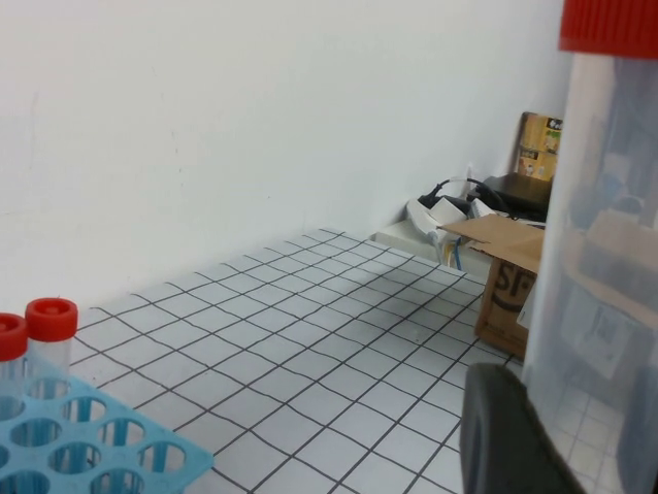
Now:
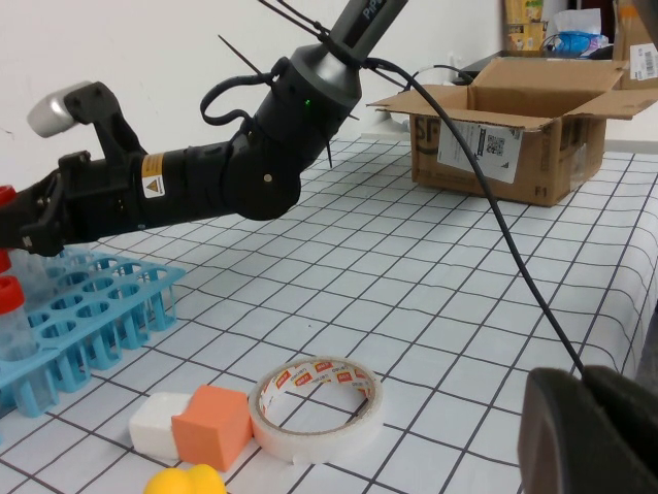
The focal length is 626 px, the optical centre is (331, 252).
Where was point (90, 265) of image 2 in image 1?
[60, 406]
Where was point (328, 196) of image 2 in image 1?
[369, 327]
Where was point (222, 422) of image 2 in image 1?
out of view
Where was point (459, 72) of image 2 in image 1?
[475, 186]
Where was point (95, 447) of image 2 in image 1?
out of view
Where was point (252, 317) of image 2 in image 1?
out of view
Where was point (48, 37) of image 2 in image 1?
[79, 51]
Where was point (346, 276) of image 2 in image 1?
[420, 489]
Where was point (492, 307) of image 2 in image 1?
out of view
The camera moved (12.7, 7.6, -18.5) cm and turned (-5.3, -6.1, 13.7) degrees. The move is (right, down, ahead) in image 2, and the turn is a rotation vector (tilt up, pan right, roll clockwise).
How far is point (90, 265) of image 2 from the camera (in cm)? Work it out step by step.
Same point in image 1: (60, 406)
Lens distortion: small
With the camera's turn undone = (60, 406) rotated by (5.3, 6.1, -13.7) degrees = (175, 390)
Parallax in y = 390 - 265 = 125 px
Pixels from centre = 390 - 252 = 138 px
Depth = (focal length * move down - pixels from centre * move ahead) / parallax = (626 * 7.6 - 138 * (-18.5)) / 125 = (4757.6 - (-2553)) / 125 = 7310.6 / 125 = 58.5 cm
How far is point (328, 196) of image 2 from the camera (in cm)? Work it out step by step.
Same point in image 1: (369, 327)
Lens distortion: small
With the camera's turn undone = (369, 327) rotated by (5.3, 6.1, -13.7) degrees = (446, 251)
Parallax in x = 446 - 328 = 118 px
Pixels from centre = 446 - 331 = 115 px
Depth = (focal length * move right - pixels from centre * move ahead) / parallax = (626 * 12.7 - 115 * (-18.5)) / 118 = (7950.2 - (-2127.5)) / 118 = 10077.7 / 118 = 85.4 cm
